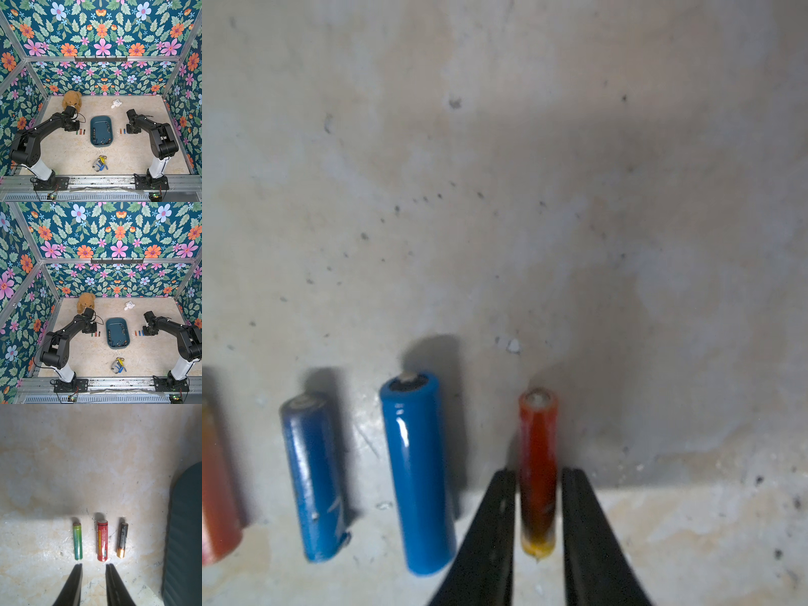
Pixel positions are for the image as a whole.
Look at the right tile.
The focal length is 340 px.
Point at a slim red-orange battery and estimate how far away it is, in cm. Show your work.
Position in the image: (537, 436)
Edge pixels: (539, 388), (540, 558)
Span in the image = √((540 − 539)² + (558 − 388)²) = 170 px
Real span ≈ 4.4 cm
Distance = focal length × real span / span in the image = 340 × 4.4 / 170 = 8.8 cm
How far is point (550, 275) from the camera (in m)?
0.085
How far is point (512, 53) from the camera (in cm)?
7.4
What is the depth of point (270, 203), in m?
0.079
